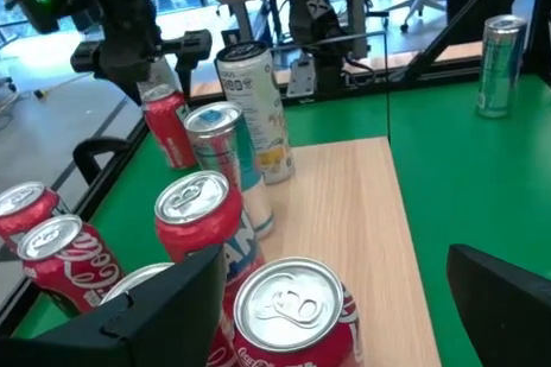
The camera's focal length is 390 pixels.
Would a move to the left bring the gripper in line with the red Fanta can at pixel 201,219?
Yes.
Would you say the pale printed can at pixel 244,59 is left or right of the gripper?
left
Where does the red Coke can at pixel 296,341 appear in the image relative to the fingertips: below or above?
Below.
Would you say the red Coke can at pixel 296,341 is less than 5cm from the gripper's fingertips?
No.
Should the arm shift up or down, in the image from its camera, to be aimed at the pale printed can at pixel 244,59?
up
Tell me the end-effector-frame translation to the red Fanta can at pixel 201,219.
7.7cm left, 4.6cm down, 13.6cm forward.
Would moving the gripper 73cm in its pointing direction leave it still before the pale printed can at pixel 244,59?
No.
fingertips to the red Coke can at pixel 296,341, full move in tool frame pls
1.3cm left, 6.5cm down, 4.3cm forward.
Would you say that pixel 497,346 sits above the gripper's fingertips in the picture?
No.
